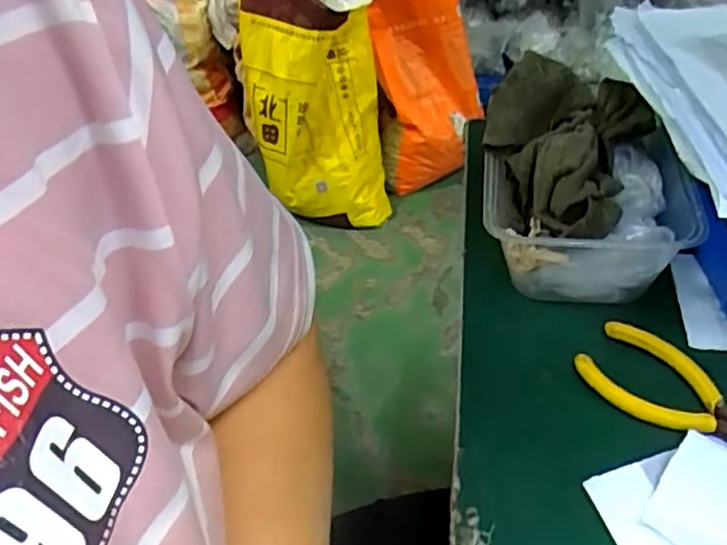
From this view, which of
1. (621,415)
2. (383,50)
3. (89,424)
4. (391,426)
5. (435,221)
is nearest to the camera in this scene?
(89,424)

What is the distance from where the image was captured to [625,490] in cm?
27.7

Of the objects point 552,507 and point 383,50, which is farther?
point 383,50

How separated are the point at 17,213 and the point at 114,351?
0.042 metres

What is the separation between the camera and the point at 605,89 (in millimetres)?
395

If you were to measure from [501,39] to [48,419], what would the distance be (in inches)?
91.31

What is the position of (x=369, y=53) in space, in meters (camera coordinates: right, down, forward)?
(0.021, -0.629, 1.859)

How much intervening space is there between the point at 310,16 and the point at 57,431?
4.944 feet

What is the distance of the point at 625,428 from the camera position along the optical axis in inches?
11.84

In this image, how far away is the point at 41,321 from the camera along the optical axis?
0.521ft

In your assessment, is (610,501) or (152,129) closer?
(152,129)

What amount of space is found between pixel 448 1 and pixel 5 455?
190.7 centimetres

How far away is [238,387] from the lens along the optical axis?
0.858 ft

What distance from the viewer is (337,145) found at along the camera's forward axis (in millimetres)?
1699

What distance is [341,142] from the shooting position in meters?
1.717

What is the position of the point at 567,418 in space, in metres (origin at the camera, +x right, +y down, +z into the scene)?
(0.100, 0.072, 0.310)

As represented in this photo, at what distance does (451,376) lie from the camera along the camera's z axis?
3.994 ft

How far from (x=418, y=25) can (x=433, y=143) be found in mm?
365

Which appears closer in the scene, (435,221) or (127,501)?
(127,501)

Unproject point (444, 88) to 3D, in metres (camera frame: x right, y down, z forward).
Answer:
(0.241, -0.541, 1.891)

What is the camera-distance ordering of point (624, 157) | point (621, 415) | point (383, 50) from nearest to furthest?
1. point (621, 415)
2. point (624, 157)
3. point (383, 50)

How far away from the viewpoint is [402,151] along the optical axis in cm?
186.1

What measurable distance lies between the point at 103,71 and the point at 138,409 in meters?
0.091
